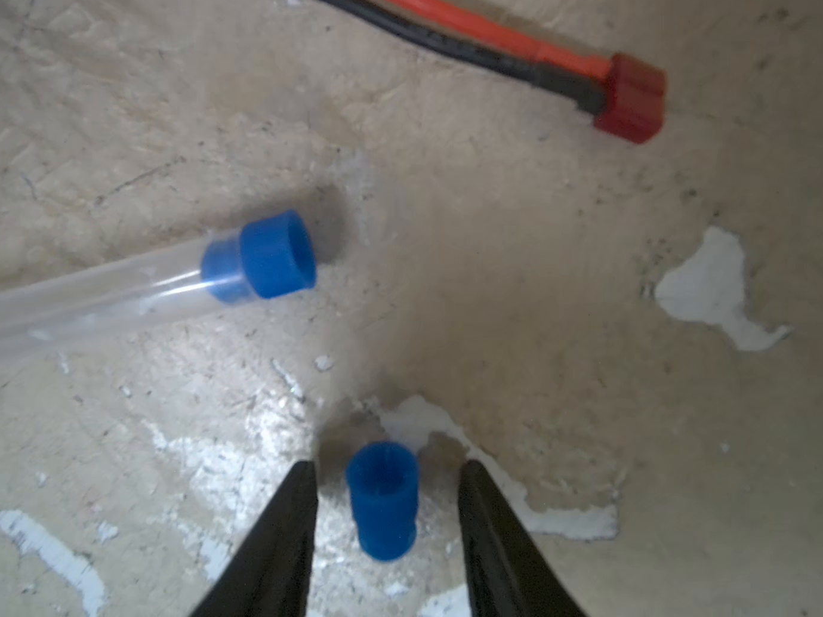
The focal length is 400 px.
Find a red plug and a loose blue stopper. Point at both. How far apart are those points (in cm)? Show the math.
Red plug: pixel (629, 99), depth: about 7.4 cm
Loose blue stopper: pixel (382, 499), depth: about 8.5 cm
Offset across the image: about 8.8 cm
Depth offset = 8.5 - 7.4 = 1.1 cm
Distance = sqrt(offset across the image^2 + depth offset^2) = sqrt(8.8^2 + 1.1^2) = 8.9 cm
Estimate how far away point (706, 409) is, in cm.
9.4
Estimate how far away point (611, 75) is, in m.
0.076
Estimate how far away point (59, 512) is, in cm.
10.5
